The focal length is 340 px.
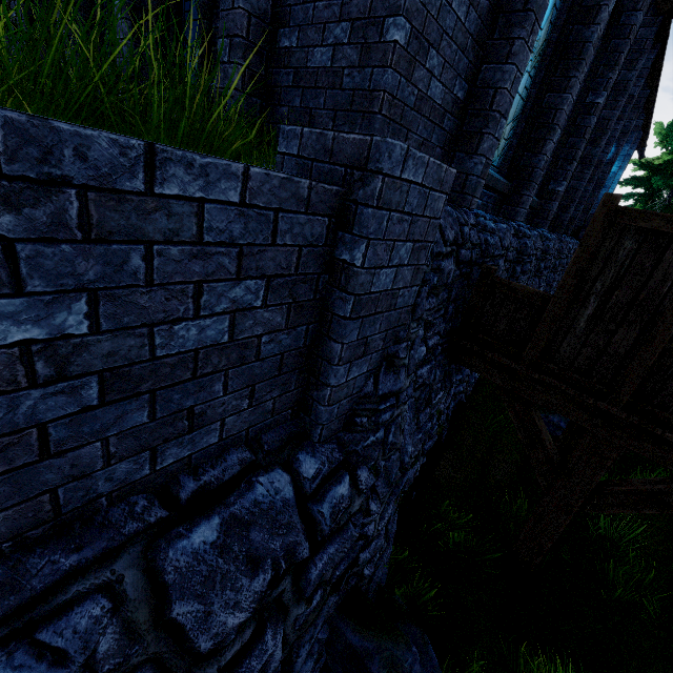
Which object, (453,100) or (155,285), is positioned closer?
(155,285)

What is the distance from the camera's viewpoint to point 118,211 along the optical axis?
1268 millimetres

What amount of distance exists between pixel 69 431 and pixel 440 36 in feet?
15.0

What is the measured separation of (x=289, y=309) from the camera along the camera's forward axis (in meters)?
2.21

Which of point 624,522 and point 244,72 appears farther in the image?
point 624,522

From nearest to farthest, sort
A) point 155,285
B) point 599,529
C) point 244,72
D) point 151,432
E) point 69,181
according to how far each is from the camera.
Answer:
point 69,181
point 155,285
point 151,432
point 244,72
point 599,529

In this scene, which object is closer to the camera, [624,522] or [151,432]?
[151,432]

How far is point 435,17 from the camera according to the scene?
3.28 meters

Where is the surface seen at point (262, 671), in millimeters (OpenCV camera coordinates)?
(-509, 2302, 2312)

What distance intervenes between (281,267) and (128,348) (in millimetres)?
905

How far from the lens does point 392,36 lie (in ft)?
10.00

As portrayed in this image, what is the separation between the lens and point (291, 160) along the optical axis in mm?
2379

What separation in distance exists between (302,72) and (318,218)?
2.81 m

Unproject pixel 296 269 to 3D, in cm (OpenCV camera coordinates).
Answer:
(-25, -42, 210)

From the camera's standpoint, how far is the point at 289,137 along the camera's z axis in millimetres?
2352

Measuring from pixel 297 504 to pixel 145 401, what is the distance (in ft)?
4.67

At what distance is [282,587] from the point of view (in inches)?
92.3

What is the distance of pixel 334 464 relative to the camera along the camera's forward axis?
113 inches

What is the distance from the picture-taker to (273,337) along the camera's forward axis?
2209 mm

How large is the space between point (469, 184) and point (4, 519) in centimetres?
526

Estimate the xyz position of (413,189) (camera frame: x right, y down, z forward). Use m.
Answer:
(0.52, -0.98, 2.25)

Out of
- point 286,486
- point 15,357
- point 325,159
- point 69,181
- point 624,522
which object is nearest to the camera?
point 69,181

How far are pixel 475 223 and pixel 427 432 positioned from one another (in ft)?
11.2
